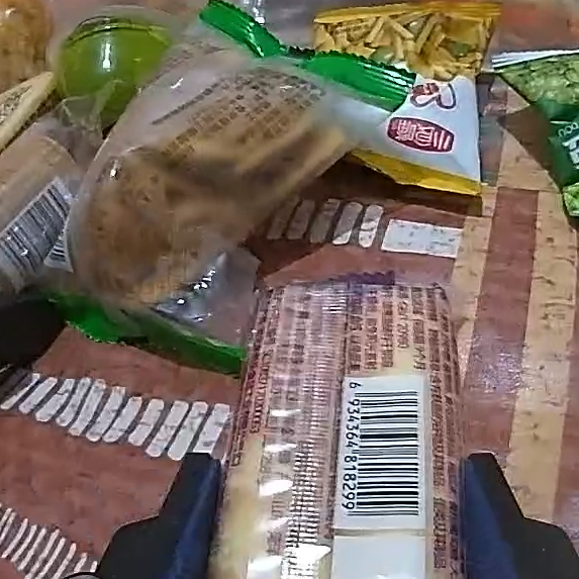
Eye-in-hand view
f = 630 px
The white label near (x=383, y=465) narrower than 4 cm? Yes
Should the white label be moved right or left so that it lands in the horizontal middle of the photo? Left
